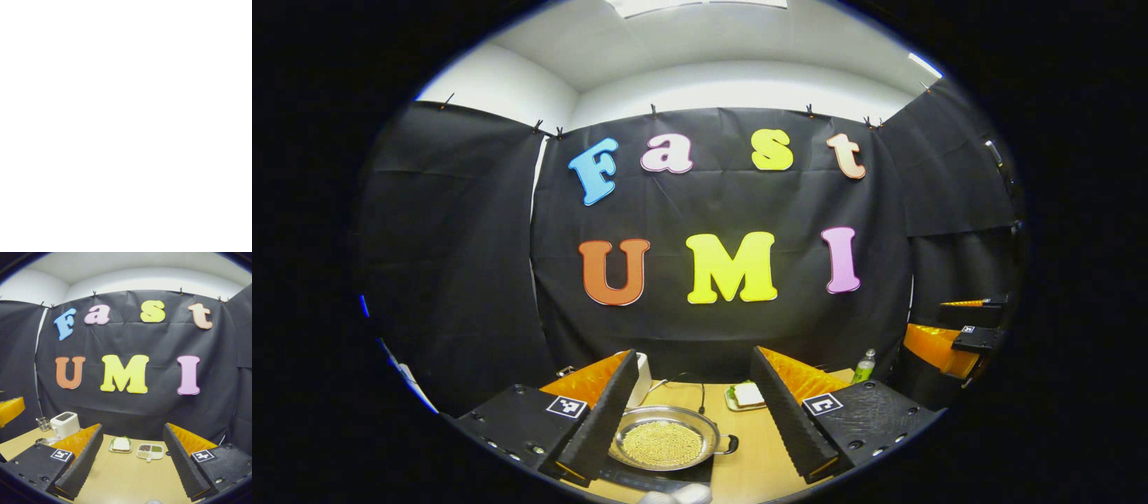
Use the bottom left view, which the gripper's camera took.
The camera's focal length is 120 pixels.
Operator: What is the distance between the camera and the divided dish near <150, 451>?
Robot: 57.1 centimetres
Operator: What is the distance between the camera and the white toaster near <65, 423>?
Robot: 66.5 centimetres
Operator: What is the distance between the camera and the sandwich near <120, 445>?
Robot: 61.7 centimetres
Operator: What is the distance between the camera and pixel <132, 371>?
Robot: 87.1 centimetres
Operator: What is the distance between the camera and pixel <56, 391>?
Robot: 97.4 centimetres
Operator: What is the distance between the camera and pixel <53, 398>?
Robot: 97.3 centimetres
